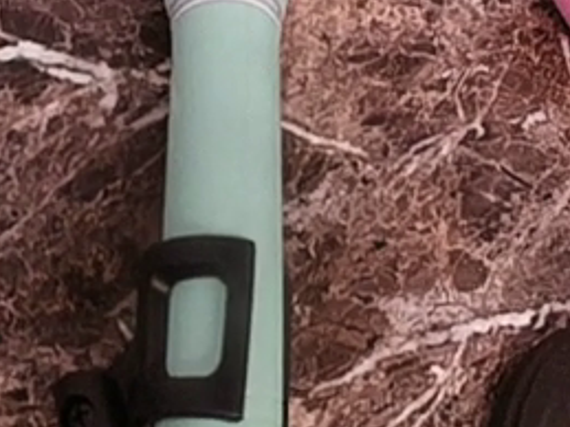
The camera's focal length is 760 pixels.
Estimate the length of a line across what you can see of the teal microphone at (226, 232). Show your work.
Real size: about 3.0 cm
Opposite edges: (164, 232), (281, 233)
Size in pixels = sqrt((281 - 164)^2 + (233 - 232)^2) = 117 px
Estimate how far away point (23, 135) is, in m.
0.241
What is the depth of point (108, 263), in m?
0.232
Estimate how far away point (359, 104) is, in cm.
27.2
